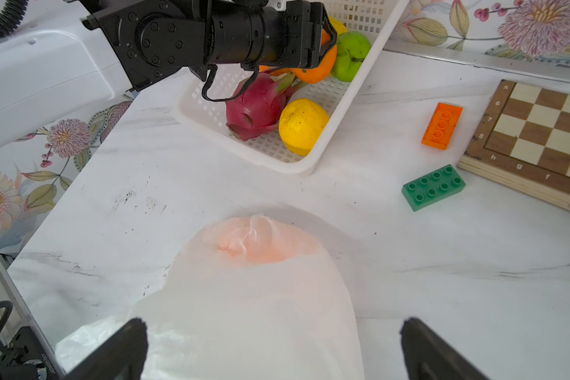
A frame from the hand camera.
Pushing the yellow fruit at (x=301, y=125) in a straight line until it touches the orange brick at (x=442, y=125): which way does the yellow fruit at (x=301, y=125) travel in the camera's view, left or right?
right
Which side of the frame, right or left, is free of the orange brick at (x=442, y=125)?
left
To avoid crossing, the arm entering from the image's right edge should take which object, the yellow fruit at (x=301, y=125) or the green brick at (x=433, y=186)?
the green brick
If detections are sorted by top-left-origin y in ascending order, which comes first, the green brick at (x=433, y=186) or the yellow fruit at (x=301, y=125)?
the yellow fruit
